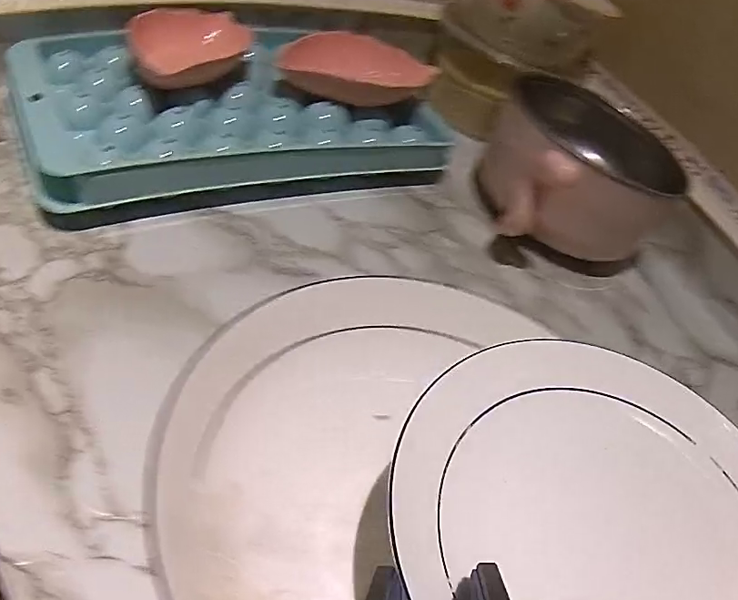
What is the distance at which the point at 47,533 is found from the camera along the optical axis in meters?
0.193

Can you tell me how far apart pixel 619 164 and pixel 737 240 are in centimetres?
9.4

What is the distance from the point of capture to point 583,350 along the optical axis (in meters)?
0.230

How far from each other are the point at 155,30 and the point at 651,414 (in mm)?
311

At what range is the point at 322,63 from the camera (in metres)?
0.376

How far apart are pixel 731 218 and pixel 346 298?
11.93 inches

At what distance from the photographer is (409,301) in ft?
0.907

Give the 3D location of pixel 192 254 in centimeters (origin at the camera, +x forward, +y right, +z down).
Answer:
(30.2, -7.9, -2.2)

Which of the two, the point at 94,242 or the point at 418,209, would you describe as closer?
the point at 94,242

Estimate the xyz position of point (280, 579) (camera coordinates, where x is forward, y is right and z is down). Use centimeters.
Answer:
(19.8, -2.9, 8.5)

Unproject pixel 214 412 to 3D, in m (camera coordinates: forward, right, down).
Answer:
(0.213, -0.050, 0.035)

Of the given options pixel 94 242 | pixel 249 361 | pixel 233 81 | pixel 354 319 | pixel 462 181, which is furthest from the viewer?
pixel 462 181

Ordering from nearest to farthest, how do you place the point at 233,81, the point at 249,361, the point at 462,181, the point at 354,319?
the point at 249,361 → the point at 354,319 → the point at 233,81 → the point at 462,181

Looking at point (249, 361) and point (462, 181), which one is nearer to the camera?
point (249, 361)

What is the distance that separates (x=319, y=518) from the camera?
8.62 inches

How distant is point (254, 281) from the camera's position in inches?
11.93

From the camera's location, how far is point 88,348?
9.79 inches

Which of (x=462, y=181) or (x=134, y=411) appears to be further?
(x=462, y=181)

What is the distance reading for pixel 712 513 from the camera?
0.675 ft

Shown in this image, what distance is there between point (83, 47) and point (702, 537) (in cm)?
39.0

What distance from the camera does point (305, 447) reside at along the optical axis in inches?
9.19

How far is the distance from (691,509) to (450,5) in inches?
14.62

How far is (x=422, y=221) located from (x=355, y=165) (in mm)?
50
